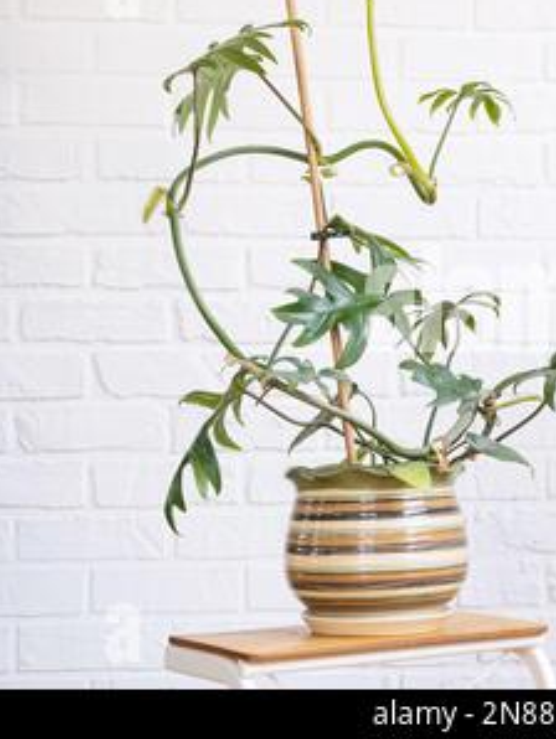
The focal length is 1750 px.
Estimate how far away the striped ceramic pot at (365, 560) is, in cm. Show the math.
Opposite edges: (285, 551), (468, 551)
True size ≈ 19.7 cm
Size in pixels = 468 − 285 = 183 px
Distance = focal length × true size ÷ size in pixels = 1750 × 19.7 ÷ 183 = 188.4 cm
